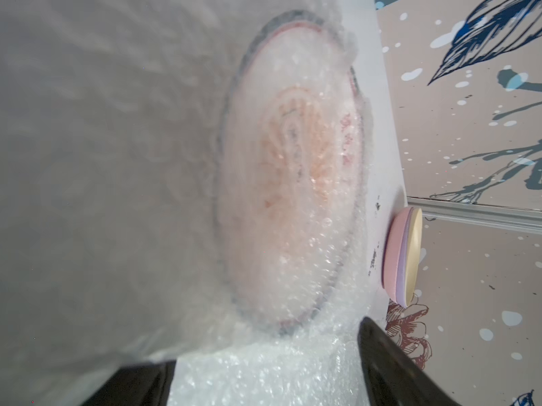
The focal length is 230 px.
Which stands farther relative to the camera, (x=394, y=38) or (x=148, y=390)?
(x=394, y=38)

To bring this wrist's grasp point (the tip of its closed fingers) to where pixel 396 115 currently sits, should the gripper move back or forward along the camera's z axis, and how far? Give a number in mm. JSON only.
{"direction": "forward", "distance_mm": 337}

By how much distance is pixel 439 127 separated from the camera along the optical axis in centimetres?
43.6

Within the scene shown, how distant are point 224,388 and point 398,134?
0.514 m

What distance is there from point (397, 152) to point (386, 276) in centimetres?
22.9

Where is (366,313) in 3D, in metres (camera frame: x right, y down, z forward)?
(0.166, 0.180, 0.403)

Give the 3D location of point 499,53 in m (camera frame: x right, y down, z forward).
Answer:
(0.297, -0.183, 0.298)

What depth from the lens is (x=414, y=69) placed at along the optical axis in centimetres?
34.7

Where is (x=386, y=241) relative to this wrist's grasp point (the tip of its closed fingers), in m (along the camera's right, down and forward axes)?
(0.235, 0.023, 0.371)

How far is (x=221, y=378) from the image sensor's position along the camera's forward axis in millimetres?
122

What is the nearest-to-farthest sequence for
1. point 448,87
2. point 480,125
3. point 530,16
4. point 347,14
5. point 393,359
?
point 393,359 → point 347,14 → point 530,16 → point 448,87 → point 480,125

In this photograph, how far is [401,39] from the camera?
0.314 metres

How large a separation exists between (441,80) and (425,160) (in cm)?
22.1

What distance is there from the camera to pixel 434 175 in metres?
0.574

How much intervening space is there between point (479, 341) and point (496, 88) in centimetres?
51.1

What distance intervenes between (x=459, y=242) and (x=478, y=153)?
0.270 meters

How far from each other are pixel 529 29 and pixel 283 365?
0.432m

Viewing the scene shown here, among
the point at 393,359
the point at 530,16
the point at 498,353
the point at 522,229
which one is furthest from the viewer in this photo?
the point at 522,229

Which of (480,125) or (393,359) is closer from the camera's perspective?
(393,359)

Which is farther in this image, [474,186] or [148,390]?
[474,186]

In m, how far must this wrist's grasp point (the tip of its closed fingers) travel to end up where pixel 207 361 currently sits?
0.042

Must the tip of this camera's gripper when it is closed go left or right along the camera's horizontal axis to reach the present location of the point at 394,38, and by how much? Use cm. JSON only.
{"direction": "right", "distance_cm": 17.3}

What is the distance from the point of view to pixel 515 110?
36.0cm

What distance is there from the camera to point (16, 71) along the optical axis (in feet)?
0.172

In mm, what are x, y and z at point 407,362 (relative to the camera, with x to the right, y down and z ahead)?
(42, 46, 71)

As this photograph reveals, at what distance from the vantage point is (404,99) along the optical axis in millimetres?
399

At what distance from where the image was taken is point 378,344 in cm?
8.0
